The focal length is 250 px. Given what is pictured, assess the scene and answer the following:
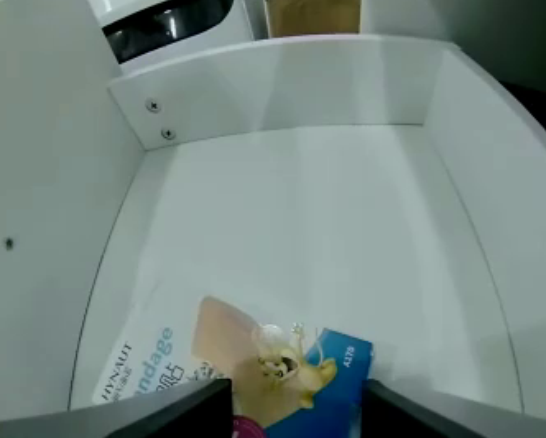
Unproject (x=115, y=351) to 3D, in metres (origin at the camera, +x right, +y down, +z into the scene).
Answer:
(-0.107, 0.084, 0.136)

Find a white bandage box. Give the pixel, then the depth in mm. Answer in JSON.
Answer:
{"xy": [140, 372], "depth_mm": 126}

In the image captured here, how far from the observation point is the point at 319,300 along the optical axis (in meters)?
0.136

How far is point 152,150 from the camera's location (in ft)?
0.829

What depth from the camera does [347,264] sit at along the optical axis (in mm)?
146

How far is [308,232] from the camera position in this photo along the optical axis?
16.3 cm

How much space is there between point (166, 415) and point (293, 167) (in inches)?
7.16

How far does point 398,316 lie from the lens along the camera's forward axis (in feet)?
0.400

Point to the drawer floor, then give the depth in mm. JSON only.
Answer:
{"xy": [298, 221], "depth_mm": 170}

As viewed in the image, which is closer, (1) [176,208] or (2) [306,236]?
(2) [306,236]

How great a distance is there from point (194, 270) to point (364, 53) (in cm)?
20.4

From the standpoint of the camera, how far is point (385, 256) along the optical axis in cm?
14.5

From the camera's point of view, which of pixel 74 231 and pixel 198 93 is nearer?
pixel 74 231

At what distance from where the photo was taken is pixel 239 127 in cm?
23.3

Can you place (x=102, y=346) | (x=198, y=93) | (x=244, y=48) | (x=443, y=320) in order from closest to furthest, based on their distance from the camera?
(x=443, y=320), (x=102, y=346), (x=244, y=48), (x=198, y=93)

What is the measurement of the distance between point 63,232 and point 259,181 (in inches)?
5.87

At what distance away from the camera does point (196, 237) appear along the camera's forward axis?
0.177 metres

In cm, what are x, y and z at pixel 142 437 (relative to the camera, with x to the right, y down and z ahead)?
(-3.4, 5.2, 4.3)

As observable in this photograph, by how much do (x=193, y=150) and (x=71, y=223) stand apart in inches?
4.93
